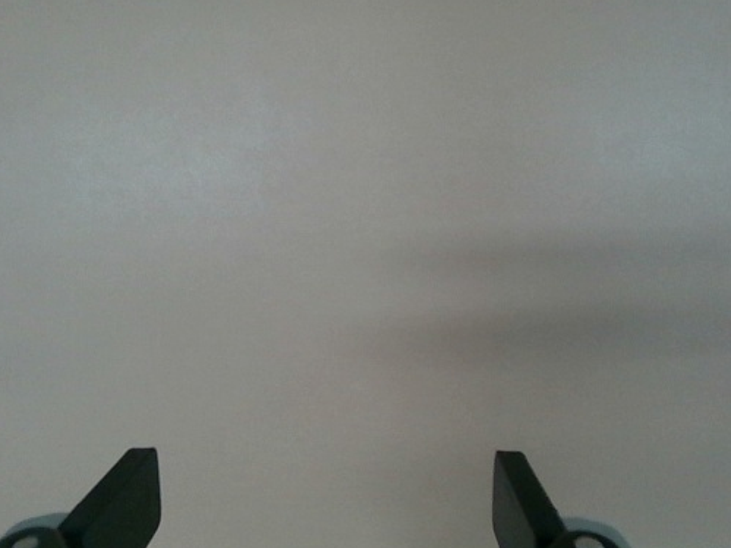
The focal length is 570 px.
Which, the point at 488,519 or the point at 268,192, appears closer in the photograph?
the point at 268,192

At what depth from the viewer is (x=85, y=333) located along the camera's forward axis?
2.037 ft

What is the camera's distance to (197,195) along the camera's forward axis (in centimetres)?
60.3

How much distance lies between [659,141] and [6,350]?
0.747 m

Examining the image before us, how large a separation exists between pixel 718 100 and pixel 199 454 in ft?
2.247

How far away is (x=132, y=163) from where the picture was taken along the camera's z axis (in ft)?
1.960

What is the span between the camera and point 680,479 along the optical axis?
2.143 ft

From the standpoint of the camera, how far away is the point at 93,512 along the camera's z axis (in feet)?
0.387

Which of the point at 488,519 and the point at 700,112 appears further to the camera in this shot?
the point at 488,519

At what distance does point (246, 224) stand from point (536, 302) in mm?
326

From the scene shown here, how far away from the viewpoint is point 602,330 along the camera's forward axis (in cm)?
62.9

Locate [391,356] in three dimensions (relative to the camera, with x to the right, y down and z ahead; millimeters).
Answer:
(29, 91, 629)

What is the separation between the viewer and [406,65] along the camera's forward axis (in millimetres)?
589

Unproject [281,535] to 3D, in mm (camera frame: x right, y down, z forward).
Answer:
(-97, 303, 656)

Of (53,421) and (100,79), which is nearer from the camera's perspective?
(100,79)

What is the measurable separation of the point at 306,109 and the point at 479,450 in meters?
0.422

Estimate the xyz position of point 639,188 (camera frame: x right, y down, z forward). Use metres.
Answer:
(0.295, -0.092, 0.609)

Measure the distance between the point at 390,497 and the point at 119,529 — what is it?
56.7cm

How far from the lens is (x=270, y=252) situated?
612mm

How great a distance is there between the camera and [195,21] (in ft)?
1.902

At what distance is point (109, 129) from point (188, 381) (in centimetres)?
28.4
